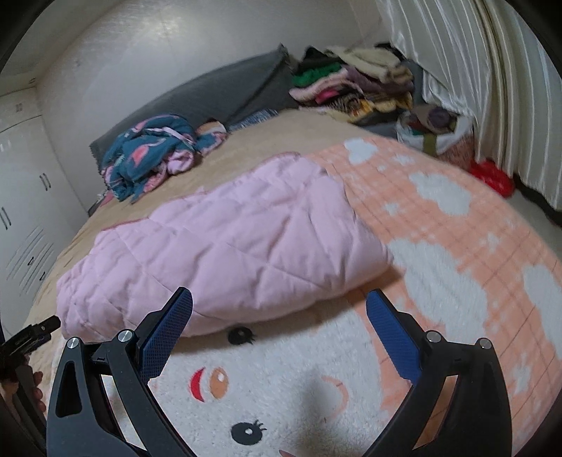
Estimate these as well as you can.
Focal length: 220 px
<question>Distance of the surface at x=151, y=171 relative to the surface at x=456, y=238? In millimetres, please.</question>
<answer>1255</answer>
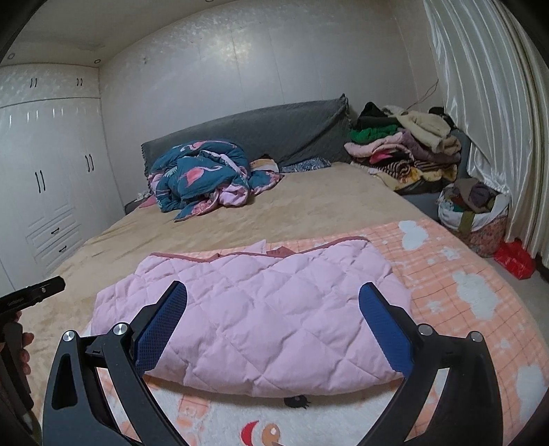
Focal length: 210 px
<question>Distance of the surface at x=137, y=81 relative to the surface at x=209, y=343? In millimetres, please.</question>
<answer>2901</answer>
